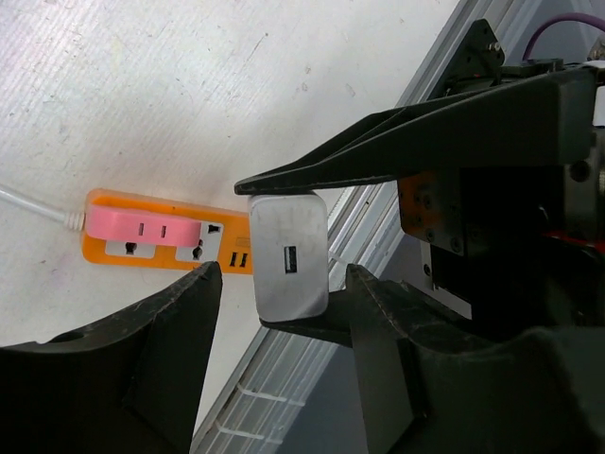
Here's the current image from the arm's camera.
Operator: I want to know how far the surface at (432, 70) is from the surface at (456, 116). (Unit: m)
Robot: 0.358 m
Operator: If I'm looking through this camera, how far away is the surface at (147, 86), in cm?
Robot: 27.5 cm
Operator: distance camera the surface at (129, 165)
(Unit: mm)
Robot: 282 mm
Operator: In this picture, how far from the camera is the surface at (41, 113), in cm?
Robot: 24.6 cm
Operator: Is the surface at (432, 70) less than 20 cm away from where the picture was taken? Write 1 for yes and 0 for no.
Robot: 0
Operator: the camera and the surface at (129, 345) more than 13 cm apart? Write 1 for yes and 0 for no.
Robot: 0
